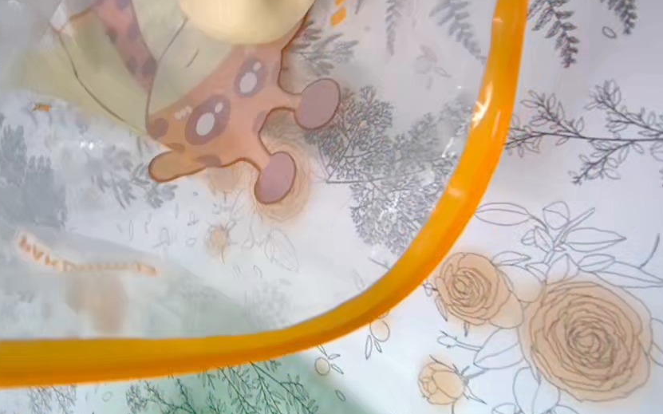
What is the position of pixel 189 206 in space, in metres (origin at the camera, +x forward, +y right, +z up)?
(0.316, -0.087, 0.000)

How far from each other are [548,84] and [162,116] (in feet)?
0.719

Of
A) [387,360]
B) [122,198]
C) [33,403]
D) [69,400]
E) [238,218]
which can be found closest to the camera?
[387,360]

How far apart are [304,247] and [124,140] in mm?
157

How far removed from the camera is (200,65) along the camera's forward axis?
12.27 inches

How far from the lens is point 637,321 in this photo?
0.668ft

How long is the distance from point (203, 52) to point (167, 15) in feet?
0.134

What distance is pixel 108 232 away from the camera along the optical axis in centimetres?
35.2

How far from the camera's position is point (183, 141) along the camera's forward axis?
12.57 inches

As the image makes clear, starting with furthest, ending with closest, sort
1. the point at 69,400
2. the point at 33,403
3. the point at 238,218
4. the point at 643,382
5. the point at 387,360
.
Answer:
the point at 33,403 → the point at 69,400 → the point at 238,218 → the point at 387,360 → the point at 643,382

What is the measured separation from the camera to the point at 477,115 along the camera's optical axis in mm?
229

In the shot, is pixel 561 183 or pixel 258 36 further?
pixel 258 36

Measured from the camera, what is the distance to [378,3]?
0.829 ft

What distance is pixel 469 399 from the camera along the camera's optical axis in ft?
0.759

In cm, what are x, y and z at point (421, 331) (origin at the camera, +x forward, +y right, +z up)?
(24.1, 3.6, -4.9)

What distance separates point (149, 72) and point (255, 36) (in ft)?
0.367

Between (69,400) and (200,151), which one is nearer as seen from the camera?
(200,151)

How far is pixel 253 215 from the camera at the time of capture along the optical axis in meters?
0.290

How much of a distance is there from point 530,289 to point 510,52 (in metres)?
0.086

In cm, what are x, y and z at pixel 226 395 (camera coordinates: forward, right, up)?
(29.8, -6.0, -9.7)

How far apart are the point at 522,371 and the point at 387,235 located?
71 mm

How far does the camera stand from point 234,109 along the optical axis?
298 millimetres

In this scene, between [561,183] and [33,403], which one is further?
[33,403]
